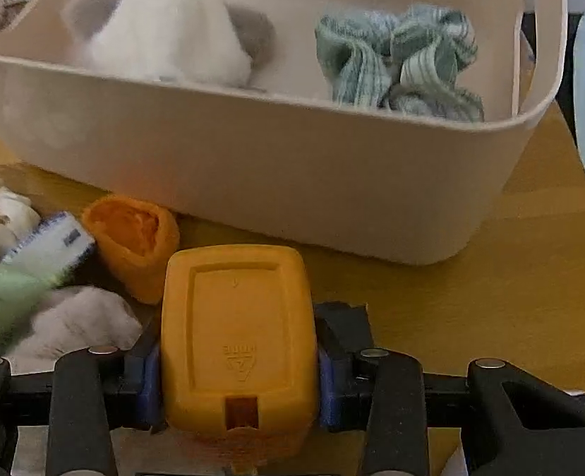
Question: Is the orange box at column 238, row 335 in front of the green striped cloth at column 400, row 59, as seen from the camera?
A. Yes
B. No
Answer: A. Yes

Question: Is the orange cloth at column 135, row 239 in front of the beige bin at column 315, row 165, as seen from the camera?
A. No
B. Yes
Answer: A. No

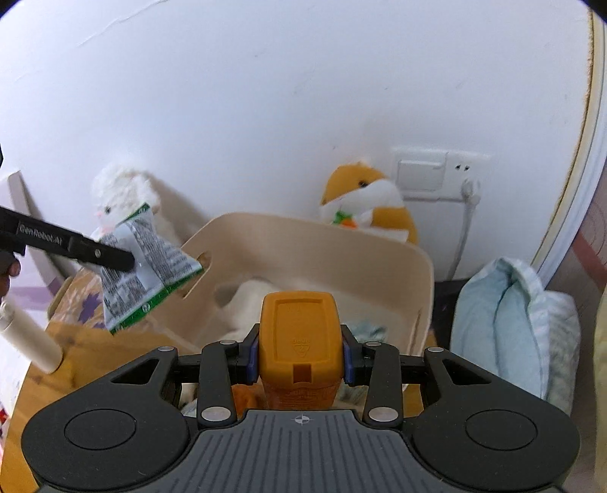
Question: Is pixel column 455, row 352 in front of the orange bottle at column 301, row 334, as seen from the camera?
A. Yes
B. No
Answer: B. No

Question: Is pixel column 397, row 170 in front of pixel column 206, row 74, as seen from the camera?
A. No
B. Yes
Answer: A. No

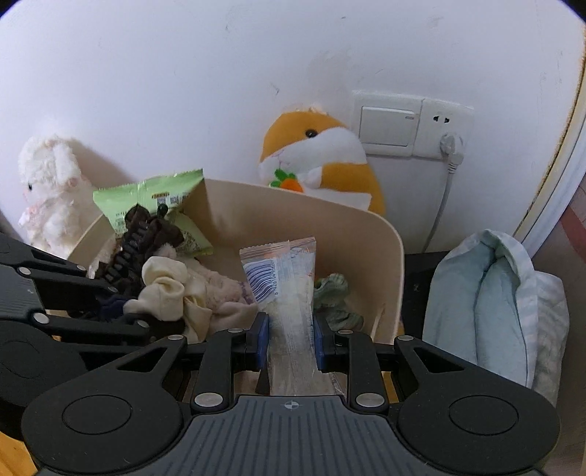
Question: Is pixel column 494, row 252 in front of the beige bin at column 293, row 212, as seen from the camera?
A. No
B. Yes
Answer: A. No

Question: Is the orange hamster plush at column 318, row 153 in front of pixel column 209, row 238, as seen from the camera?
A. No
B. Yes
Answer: B. Yes

